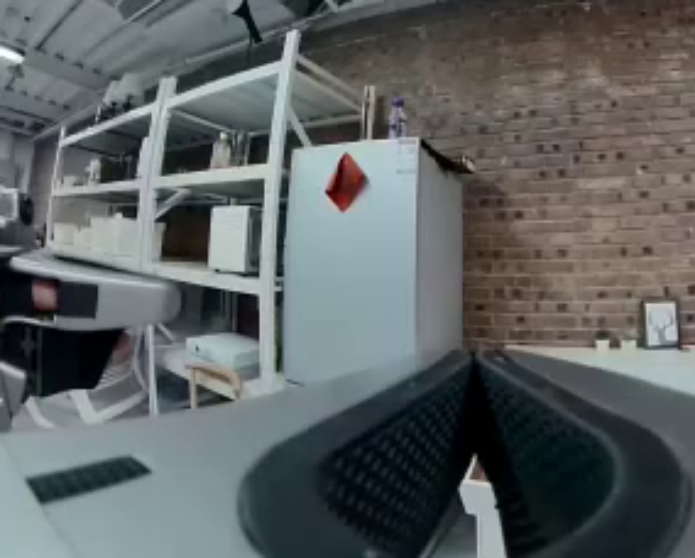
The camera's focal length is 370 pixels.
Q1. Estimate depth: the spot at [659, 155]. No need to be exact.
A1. around 110 centimeters

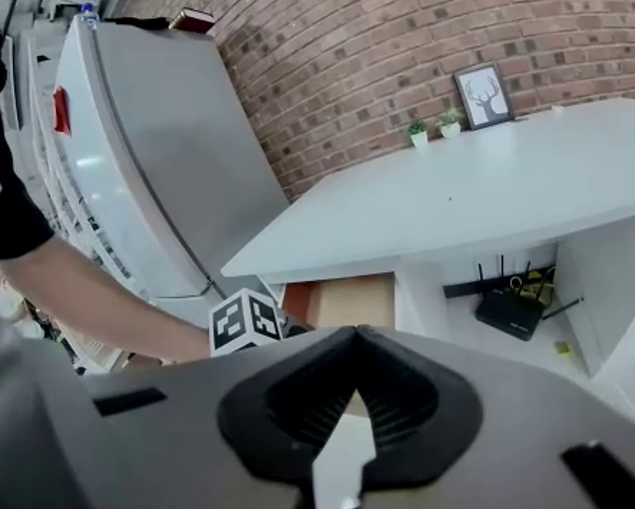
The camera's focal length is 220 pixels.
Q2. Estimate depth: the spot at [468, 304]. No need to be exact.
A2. around 87 centimeters

